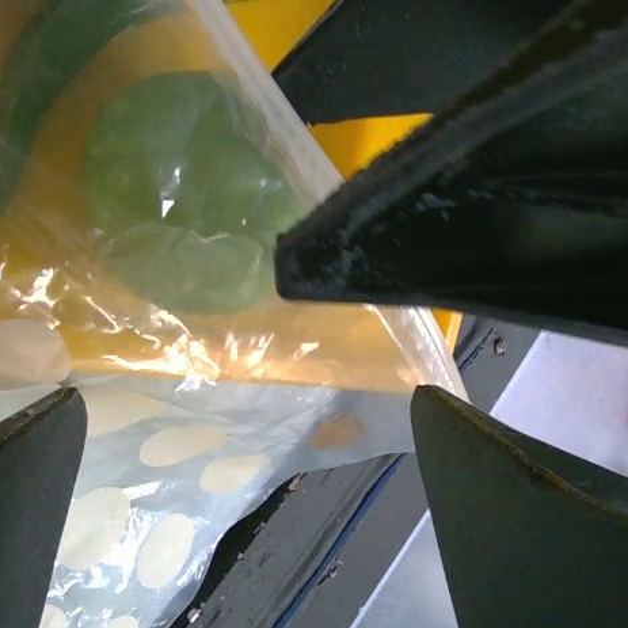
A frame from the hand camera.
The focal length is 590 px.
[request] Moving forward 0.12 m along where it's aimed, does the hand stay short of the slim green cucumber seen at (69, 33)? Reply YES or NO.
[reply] NO.
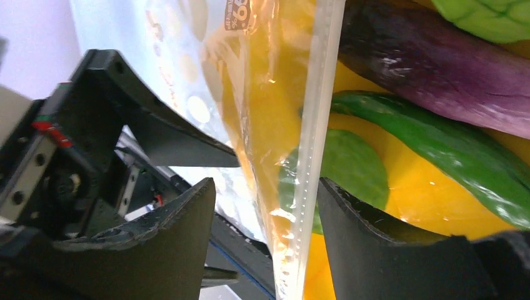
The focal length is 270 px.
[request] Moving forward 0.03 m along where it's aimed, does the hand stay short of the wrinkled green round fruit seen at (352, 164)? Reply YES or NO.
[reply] NO.
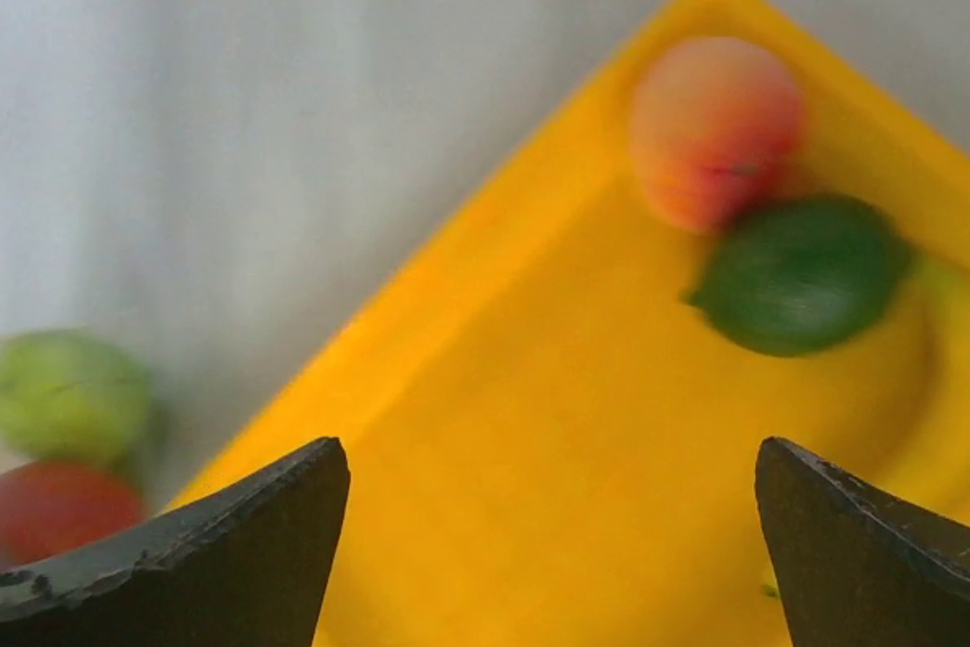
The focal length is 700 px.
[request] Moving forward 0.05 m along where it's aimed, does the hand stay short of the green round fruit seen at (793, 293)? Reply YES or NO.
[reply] YES.
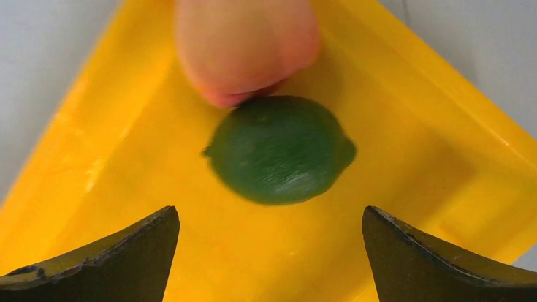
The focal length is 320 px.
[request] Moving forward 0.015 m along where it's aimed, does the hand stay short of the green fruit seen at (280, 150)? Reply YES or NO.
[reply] YES.
